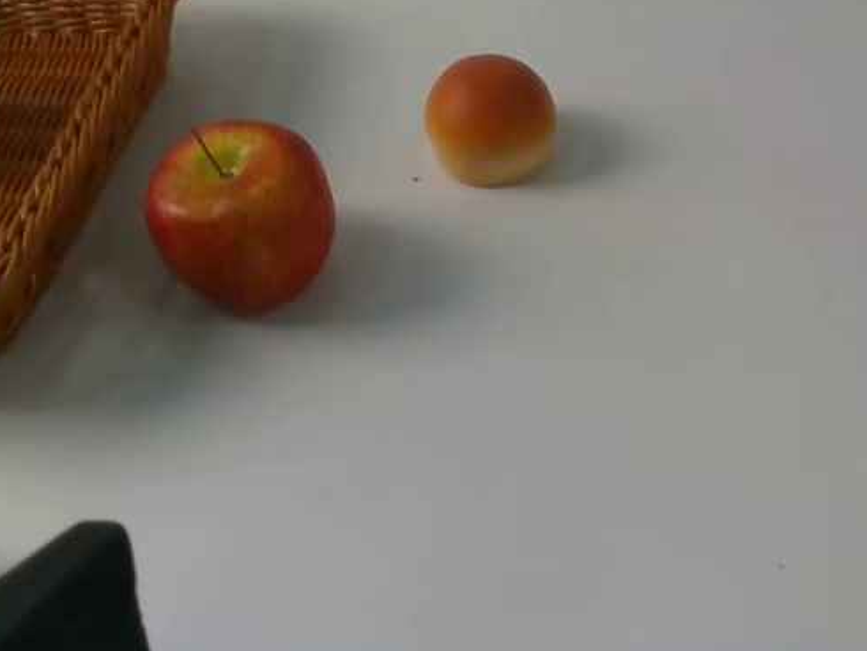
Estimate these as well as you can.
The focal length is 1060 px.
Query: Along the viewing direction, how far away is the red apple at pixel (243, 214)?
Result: 44.5 cm
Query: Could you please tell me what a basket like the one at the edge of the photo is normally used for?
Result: Holding or carrying things
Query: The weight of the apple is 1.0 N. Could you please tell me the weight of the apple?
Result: 1.0 N
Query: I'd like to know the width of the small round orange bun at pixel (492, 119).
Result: 6.6 cm
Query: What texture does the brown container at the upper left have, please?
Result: A woven, wicker-like texture
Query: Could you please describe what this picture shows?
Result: A red apple and a small round bun sit on a white surface, with part of a woven basket at the upper left and a dark object at the lower left corner.
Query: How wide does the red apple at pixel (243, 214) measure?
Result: 8.3 cm
